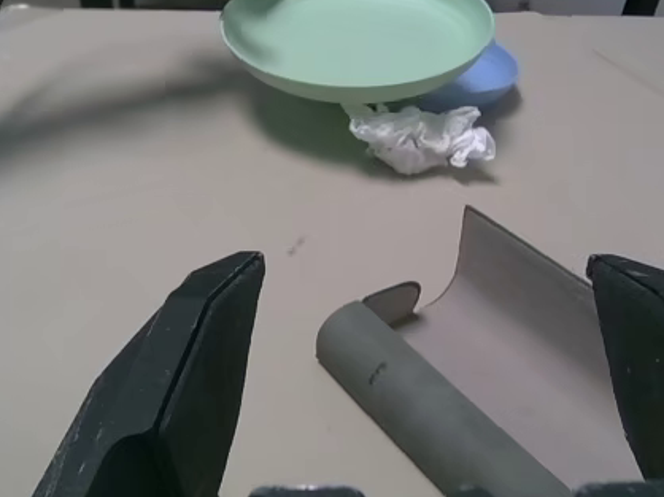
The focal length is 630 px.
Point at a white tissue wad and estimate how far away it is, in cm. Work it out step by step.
Pixel: (412, 140)
Endpoints: (362, 140), (493, 140)
Span in pixels = 493 - 362 = 131 px
Physical span ~ 8.2 cm
Distance = focal length * physical span / span in pixels = 630 * 8.2 / 131 = 39.4 cm
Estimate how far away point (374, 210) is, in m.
0.359
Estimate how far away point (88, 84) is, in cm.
44.8
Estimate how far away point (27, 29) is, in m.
0.525
